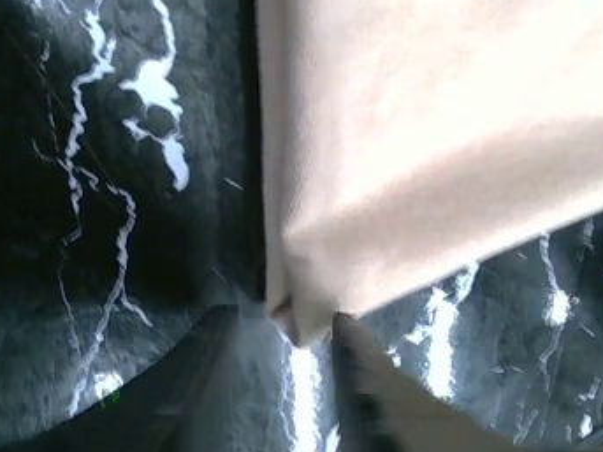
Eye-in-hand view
tcp to the cloth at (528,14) along the approach axis, how far
=> 5.5 cm.
what's the side-to-side gap from the fingers to the cloth
=> Right by 5.4 cm.
